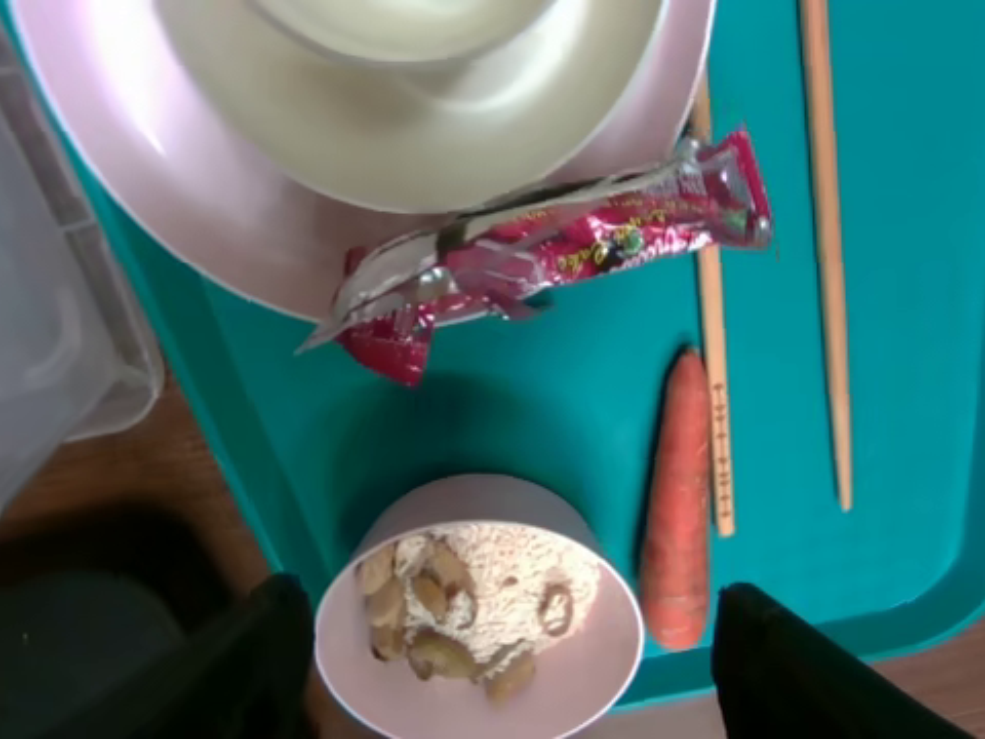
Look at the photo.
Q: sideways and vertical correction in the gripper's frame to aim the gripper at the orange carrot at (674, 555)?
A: Right: 2.4 in, down: 4.1 in.
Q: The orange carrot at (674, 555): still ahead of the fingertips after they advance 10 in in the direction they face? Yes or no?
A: No.
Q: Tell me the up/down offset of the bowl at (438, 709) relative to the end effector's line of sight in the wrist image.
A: Down: 6.8 in.
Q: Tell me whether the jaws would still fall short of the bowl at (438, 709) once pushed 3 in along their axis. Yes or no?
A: Yes.
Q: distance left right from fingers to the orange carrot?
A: Right: 2.4 in.
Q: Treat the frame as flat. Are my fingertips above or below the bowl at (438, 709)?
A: Above.
